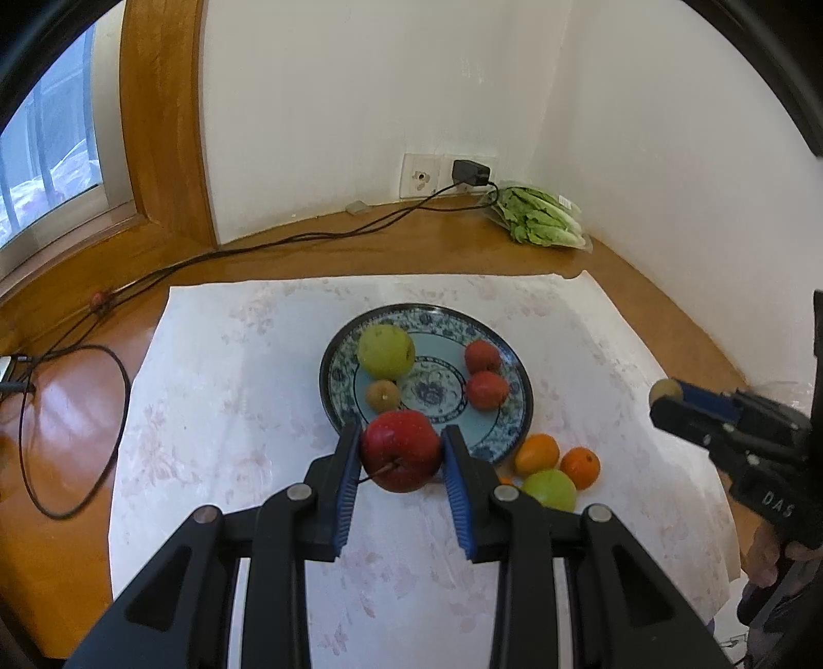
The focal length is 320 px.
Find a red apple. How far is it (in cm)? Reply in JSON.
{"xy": [401, 449], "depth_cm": 10.2}
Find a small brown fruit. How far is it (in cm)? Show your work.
Pixel: (383, 395)
Edges: (366, 400), (400, 391)
Size in pixels = √((400 - 366)² + (400 - 391)²) = 35 px
Real size ≈ 2.6 cm
Distance = focal length · real size / size in pixels = 320 · 2.6 / 35 = 23.8 cm
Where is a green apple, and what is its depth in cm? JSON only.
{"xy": [550, 489], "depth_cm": 17.5}
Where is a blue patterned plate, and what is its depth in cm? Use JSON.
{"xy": [514, 422], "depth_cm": 23.7}
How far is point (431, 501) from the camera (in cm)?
19.9
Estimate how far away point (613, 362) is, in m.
0.32
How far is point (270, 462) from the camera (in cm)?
19.9
